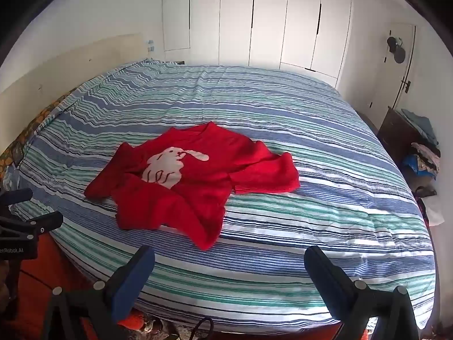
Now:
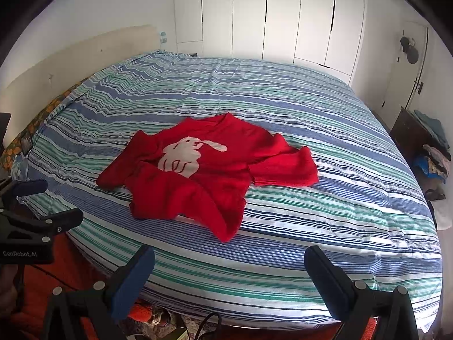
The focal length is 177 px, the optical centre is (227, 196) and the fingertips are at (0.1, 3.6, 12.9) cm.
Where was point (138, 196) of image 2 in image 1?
[123, 208]
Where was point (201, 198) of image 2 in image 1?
[183, 209]
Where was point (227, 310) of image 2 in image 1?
[209, 316]
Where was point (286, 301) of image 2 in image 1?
[267, 306]
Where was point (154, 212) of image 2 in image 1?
[138, 223]
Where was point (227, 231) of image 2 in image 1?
[206, 240]
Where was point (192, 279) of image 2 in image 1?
[175, 287]
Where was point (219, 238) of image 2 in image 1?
[200, 246]
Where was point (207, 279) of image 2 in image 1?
[189, 286]
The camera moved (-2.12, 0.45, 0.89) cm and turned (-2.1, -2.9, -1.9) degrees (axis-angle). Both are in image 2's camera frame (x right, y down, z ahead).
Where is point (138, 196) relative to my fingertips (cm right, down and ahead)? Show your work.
Match in image 1: (123, 208)
Lens distortion: too large to triangulate
Depth by eye: about 32.1 cm
Right of the camera: about -17.8 cm
Down from the camera: about 0.2 cm
From the fingertips = (right, down, depth) - fingertips = (-17.8, 0.2, 32.1) - (0.1, 3.6, 12.9) = (-17.9, -3.4, 19.2) cm
If I closed now, would that point be between the fingertips? no
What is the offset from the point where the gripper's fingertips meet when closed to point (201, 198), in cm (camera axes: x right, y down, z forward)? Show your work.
Match in image 1: (183, 209)
Lens distortion: too large to triangulate
Depth by eye: about 29.9 cm
Right of the camera: about -4.4 cm
Down from the camera: about 0.5 cm
From the fingertips = (right, down, depth) - fingertips = (-4.4, 0.5, 29.9) - (0.1, 3.6, 12.9) = (-4.5, -3.1, 17.0) cm
If I closed now, would that point be between the fingertips? no
